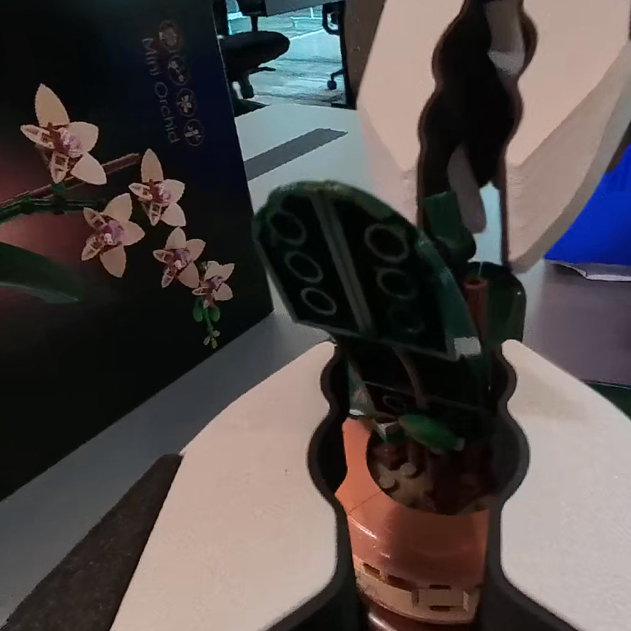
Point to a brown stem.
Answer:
(476, 296)

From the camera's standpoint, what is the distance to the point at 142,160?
0.29m

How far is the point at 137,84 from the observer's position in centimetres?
28.2

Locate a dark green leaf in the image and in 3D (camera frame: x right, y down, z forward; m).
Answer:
[365, 274], at (0.009, -0.006, 0.092)

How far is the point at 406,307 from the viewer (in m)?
0.09

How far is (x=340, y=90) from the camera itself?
4102 millimetres

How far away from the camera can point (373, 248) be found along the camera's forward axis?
0.09 m

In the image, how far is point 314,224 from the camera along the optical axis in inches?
3.45

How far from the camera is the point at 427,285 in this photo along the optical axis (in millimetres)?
89

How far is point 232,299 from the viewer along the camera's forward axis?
356 mm

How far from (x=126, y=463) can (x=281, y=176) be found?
0.40m

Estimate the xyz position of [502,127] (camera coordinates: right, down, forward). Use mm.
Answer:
(59, -57, 177)

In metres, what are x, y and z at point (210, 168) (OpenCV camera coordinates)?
(-0.048, -0.073, 0.322)
